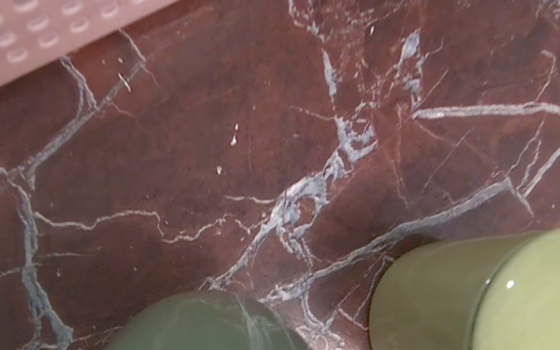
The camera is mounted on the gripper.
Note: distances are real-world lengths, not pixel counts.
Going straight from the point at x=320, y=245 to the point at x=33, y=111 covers 154 millimeters.
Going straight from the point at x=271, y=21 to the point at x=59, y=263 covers 154 millimeters.
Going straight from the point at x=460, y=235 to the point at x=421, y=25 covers 103 millimeters.
